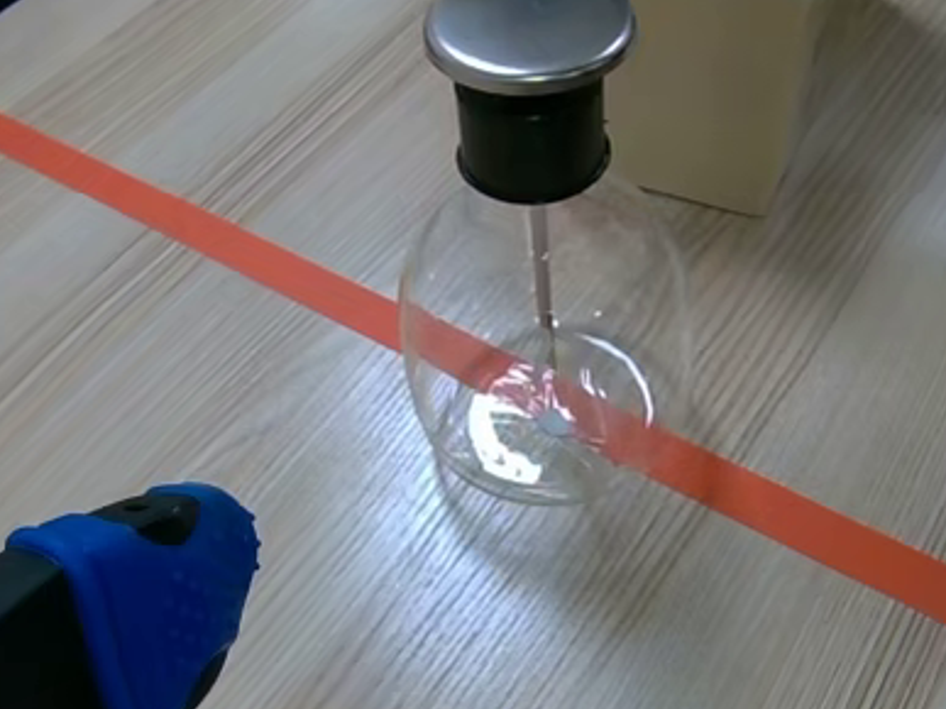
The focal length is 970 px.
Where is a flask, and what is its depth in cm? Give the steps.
Position in the image: (543, 309)
Edge pixels: (418, 241), (662, 226)
Size in the image = sqrt((662 - 418)^2 + (241 - 226)^2) = 244 px
True size ≈ 7.1 cm
Depth = focal length * true size / size in the image = 970 * 7.1 / 244 = 28.2 cm
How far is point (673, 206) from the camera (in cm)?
40.2
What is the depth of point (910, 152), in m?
0.410
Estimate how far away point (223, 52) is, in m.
0.477
